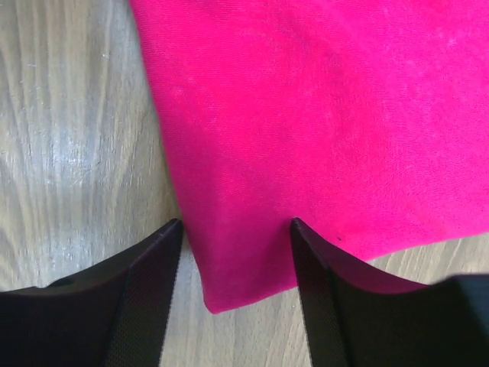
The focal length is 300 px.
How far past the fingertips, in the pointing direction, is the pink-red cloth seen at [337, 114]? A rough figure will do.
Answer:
around 0.04 meters
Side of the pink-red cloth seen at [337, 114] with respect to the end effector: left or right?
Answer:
right
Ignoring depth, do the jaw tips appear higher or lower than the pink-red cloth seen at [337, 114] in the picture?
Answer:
lower
